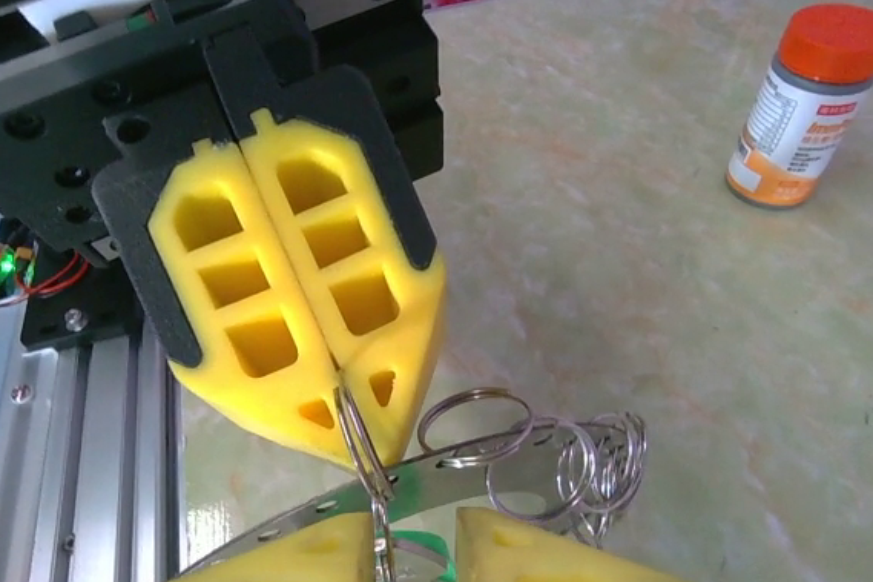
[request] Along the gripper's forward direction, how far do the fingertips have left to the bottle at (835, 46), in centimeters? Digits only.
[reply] 26.1
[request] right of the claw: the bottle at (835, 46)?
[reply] yes
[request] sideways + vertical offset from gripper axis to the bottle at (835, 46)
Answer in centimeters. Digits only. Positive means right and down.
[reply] (21.9, -6.5)
